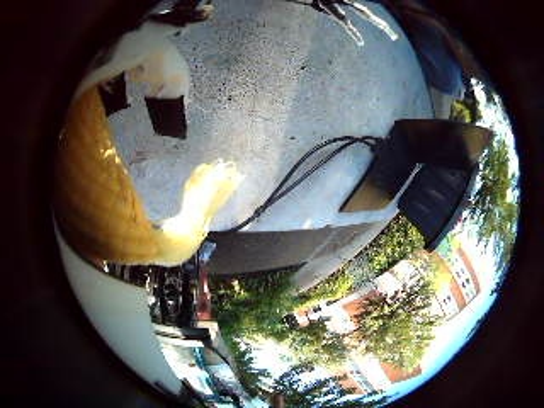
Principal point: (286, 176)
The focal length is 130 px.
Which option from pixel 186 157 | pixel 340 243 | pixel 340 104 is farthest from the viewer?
pixel 340 243

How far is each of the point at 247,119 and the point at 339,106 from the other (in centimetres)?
12.0

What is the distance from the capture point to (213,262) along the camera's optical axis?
1.133 m

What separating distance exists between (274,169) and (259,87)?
3.96 inches

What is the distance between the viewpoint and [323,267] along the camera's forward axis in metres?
2.985

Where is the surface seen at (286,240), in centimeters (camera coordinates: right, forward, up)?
(4.0, 132.4, -56.3)

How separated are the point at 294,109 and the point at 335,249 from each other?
2.661 metres

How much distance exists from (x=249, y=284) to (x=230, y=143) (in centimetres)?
213.7

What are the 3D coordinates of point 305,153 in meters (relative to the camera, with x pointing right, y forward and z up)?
(0.031, 0.172, 0.048)

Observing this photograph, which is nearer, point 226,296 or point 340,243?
point 226,296

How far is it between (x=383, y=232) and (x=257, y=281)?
3748 mm

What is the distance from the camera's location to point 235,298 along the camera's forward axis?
4.358 feet

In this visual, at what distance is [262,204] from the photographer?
20.4cm

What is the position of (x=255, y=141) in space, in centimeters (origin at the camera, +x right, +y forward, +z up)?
(-3.1, 14.0, 5.3)

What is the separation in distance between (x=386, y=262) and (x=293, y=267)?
128.14 inches

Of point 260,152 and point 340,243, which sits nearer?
point 260,152

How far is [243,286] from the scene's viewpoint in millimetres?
1537

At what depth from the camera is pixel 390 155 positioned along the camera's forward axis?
232 mm

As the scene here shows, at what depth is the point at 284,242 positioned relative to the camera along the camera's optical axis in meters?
1.334

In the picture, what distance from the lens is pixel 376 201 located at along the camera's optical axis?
351 mm

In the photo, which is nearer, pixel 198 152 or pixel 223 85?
pixel 223 85

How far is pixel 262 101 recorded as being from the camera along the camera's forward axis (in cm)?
11.4

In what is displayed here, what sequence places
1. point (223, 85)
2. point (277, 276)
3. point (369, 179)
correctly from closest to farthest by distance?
point (223, 85), point (369, 179), point (277, 276)
